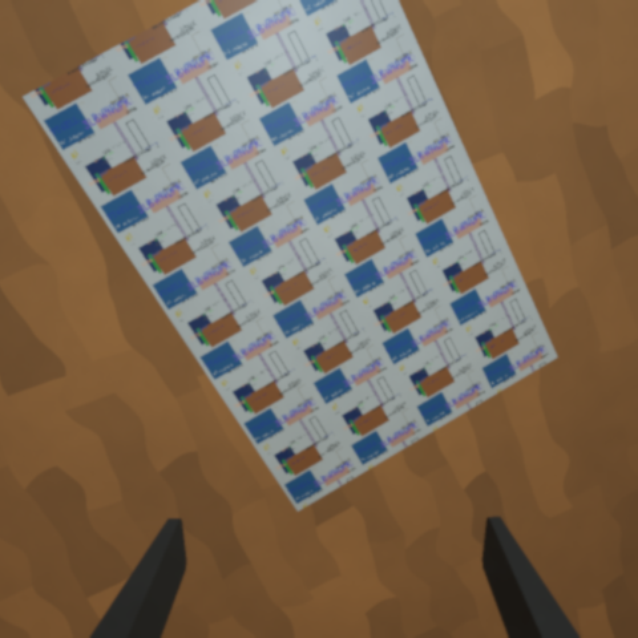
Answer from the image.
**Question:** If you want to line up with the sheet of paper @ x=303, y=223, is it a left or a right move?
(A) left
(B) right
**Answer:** (A) left

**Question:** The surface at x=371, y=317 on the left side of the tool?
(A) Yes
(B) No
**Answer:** (B) No

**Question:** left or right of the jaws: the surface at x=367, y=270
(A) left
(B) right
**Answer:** (B) right

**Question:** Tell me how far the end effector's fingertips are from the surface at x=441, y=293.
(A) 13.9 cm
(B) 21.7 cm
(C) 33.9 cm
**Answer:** (B) 21.7 cm

